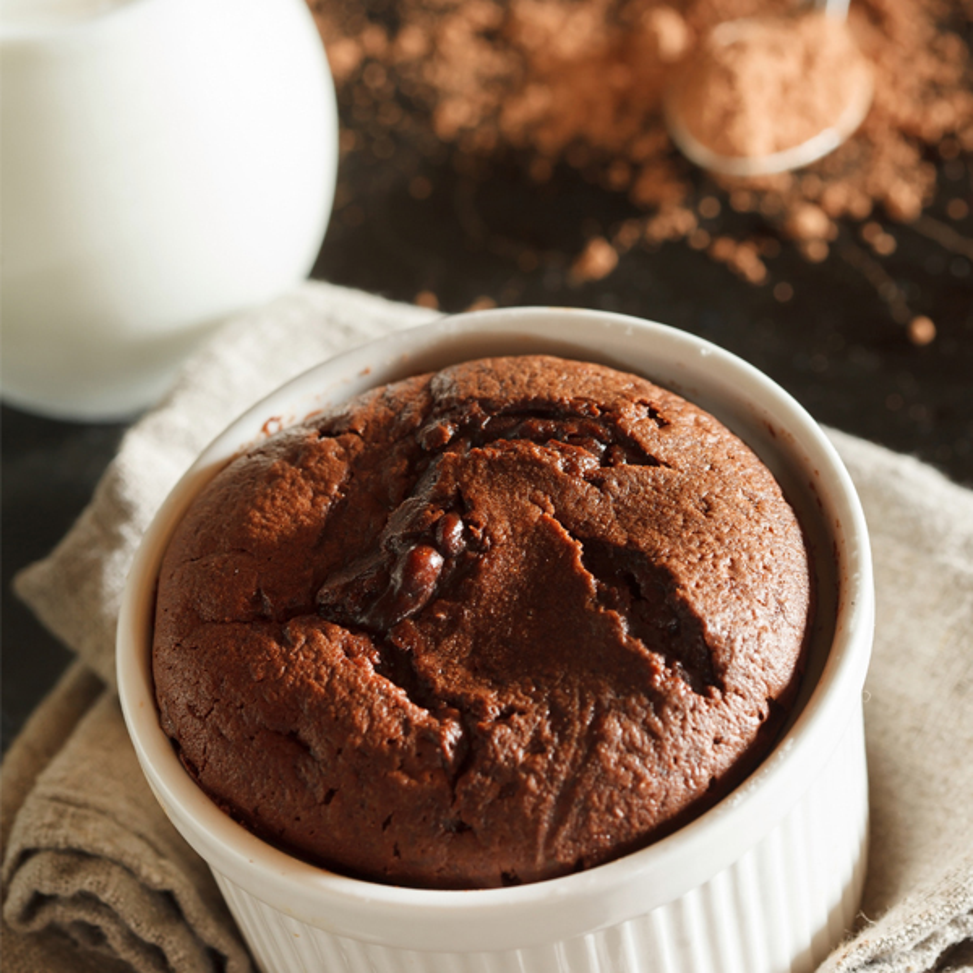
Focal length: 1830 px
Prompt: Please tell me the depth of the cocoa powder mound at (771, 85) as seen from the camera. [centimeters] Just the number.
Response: 38

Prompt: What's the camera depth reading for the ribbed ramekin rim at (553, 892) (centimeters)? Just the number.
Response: 20

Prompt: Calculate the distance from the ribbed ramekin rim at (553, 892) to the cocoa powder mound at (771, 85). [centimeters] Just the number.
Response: 23

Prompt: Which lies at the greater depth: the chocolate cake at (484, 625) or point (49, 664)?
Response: point (49, 664)

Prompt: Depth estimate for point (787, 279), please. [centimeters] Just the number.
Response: 36

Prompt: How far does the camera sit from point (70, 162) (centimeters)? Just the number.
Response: 29

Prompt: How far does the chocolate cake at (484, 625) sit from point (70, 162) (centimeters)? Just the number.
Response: 12

